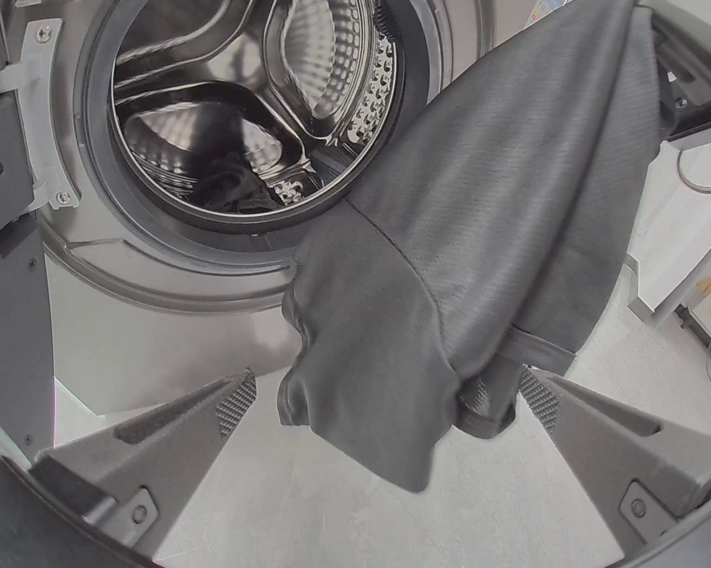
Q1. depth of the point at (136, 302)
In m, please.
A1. around 0.251 m

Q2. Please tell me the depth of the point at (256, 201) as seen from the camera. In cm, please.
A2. around 34.3 cm

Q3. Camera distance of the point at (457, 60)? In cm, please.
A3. around 22.1 cm

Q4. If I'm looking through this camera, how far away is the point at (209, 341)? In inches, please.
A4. around 14.2 in

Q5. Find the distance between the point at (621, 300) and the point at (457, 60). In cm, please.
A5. around 184.4 cm

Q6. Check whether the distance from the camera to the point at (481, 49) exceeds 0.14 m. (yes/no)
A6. yes

